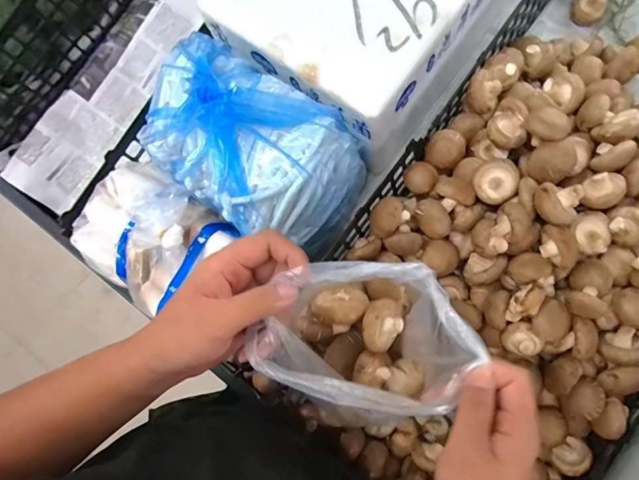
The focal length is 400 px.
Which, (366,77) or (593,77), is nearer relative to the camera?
(366,77)

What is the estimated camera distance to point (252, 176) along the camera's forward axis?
439mm

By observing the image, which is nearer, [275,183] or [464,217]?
[275,183]

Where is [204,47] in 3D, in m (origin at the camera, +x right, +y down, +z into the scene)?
(-0.121, -0.203, 0.459)

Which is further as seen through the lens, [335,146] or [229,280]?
[335,146]

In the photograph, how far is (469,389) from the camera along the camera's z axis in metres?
0.273

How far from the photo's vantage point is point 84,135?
67.9cm

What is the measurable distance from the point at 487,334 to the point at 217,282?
364 mm

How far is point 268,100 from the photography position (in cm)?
41.5

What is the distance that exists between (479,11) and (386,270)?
0.409 meters

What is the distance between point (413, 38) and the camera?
0.448 meters

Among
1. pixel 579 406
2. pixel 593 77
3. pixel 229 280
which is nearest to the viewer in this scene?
pixel 229 280

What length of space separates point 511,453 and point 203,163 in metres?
0.406

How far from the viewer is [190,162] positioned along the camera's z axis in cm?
46.2

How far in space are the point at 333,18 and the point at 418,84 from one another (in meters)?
0.121

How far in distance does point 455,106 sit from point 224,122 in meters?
0.307

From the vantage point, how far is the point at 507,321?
0.462 m

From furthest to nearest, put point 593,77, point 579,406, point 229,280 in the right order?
point 593,77 → point 579,406 → point 229,280

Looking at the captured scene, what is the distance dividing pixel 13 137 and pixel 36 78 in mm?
102

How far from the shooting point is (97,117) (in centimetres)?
68.2

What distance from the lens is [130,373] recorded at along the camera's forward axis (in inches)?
11.14

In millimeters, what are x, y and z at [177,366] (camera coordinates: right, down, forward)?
(-96, 87, 270)

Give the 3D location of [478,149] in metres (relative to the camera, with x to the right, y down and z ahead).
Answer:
(0.207, -0.115, 0.515)
